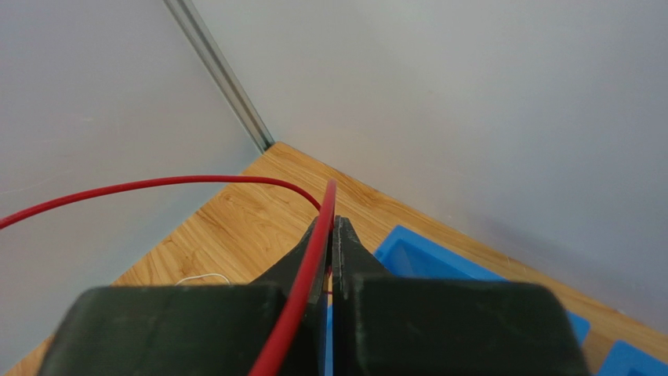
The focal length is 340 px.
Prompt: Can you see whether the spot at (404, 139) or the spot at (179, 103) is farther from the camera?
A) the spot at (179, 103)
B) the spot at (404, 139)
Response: A

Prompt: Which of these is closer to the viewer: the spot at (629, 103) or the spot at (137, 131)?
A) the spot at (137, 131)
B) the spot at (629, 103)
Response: B

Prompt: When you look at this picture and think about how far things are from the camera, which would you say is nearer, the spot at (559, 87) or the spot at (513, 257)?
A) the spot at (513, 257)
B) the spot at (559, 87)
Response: B

